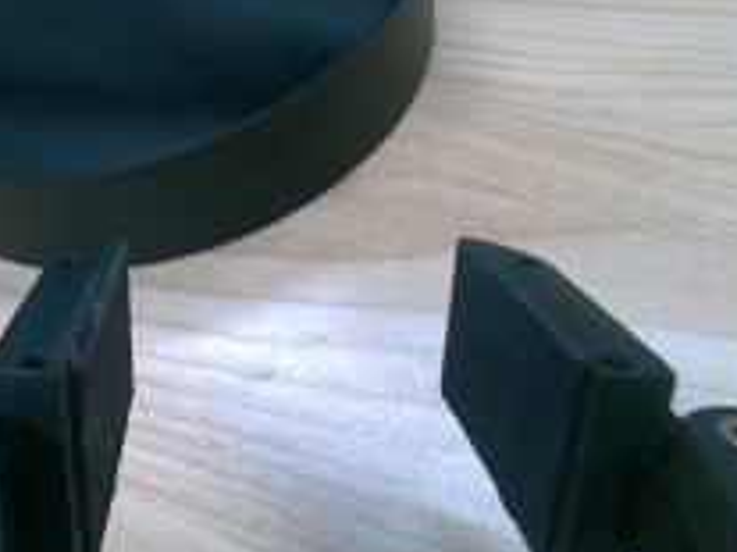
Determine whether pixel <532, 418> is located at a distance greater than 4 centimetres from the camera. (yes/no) yes
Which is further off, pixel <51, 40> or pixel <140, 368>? pixel <51, 40>
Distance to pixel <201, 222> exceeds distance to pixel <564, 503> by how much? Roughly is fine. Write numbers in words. eight centimetres
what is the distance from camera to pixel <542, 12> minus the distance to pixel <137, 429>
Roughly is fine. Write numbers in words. six centimetres
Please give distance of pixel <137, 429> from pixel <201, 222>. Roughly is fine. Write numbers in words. four centimetres
